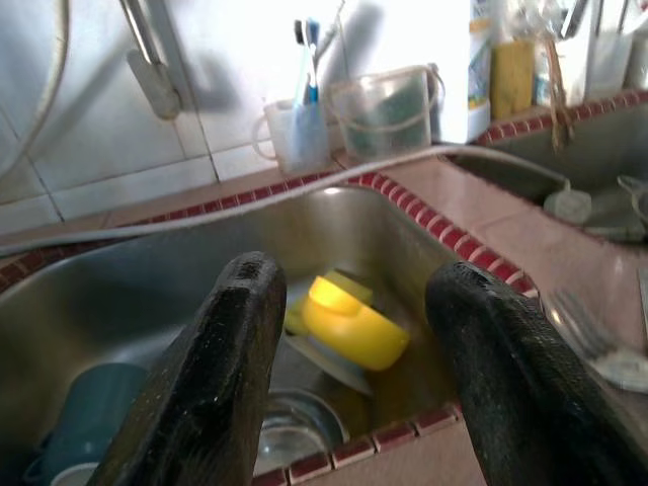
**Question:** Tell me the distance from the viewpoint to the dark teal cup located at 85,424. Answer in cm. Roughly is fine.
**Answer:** 33 centimeters.

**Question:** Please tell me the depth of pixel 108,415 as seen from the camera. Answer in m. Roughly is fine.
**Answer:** 0.34 meters.

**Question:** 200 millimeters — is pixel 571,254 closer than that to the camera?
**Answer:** No.

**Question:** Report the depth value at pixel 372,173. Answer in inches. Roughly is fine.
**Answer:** 18 inches.

